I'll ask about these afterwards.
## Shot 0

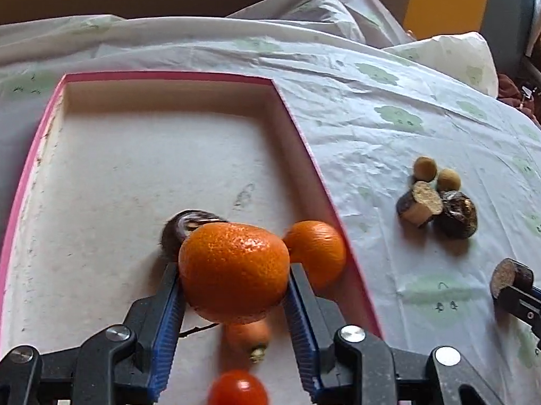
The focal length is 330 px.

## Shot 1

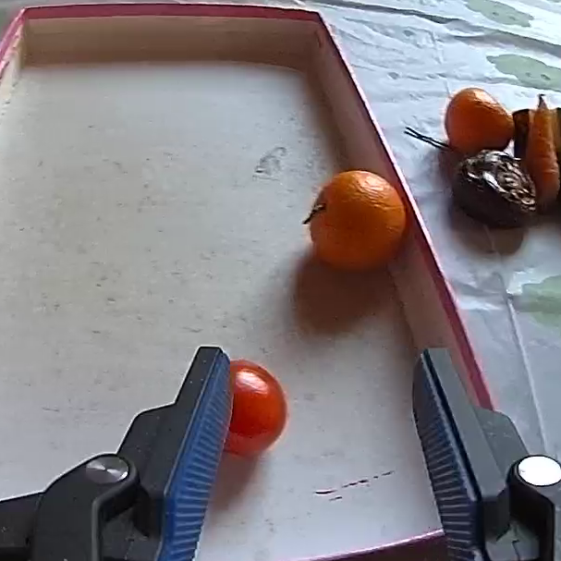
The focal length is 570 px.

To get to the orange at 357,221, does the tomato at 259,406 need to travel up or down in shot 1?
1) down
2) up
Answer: 2) up
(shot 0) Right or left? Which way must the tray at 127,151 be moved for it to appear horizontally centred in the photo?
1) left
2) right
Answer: 2) right
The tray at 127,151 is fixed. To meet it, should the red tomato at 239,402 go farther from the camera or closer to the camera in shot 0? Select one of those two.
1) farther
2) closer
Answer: 1) farther
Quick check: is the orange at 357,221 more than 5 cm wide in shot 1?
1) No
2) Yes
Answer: 1) No
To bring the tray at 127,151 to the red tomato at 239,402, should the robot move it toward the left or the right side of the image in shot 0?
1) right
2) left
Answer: 1) right
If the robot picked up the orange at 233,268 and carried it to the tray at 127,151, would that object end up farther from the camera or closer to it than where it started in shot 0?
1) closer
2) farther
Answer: 2) farther
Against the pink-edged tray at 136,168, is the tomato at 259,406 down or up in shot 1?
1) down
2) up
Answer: 1) down
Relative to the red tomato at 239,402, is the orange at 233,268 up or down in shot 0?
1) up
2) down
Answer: 1) up
